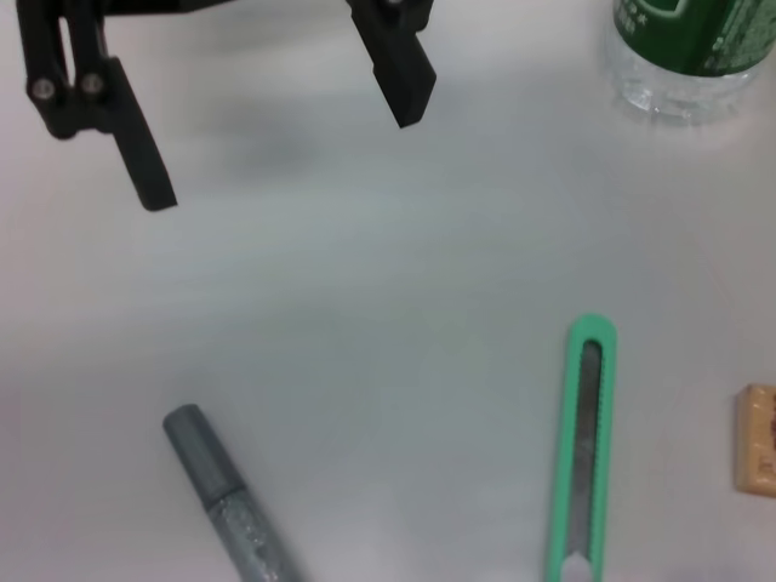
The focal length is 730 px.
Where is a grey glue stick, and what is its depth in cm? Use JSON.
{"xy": [230, 509], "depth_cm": 21.7}
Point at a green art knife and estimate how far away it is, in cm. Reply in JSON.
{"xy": [580, 449], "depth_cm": 22.6}
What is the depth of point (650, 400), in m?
0.236
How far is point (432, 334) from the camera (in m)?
0.249
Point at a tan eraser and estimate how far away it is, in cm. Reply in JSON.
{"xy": [758, 439], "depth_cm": 21.9}
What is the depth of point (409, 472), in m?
0.229
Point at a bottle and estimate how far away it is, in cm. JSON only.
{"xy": [691, 49], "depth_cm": 24.5}
